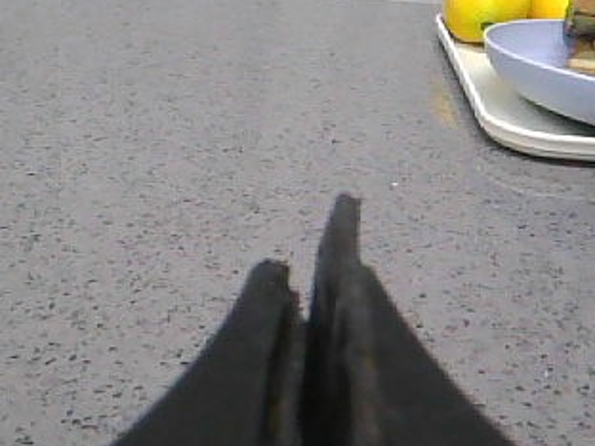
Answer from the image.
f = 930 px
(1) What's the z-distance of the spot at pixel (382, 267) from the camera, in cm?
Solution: It's about 35.0 centimeters away.
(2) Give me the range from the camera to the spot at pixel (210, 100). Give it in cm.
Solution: That's 50.8 centimeters.
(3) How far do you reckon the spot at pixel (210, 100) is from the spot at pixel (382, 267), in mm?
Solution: Around 195 millimeters, point to point.
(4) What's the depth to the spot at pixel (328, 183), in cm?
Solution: I'd say 41.7 centimeters.
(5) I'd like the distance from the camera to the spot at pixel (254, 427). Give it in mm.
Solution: 80 millimeters, roughly.
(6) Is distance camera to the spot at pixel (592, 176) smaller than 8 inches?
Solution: No.
